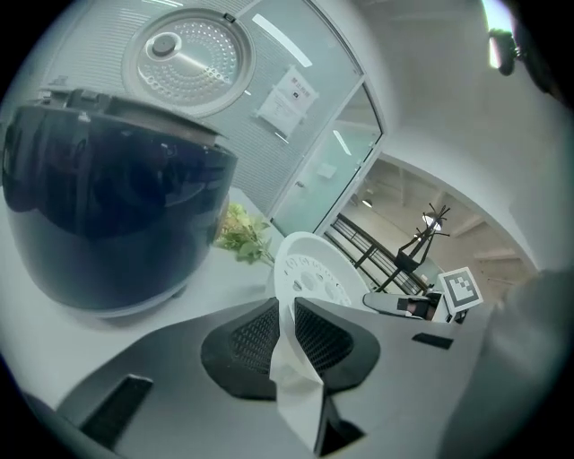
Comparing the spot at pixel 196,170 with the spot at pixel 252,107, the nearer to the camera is the spot at pixel 196,170.
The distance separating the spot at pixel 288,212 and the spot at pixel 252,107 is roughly 183.5 centimetres.
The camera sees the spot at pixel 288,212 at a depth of 245.7 centimetres.
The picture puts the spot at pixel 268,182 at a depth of 115.6 centimetres.
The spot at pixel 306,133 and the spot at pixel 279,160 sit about 34.0 centimetres from each other.
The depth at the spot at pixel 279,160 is 106.8 centimetres.
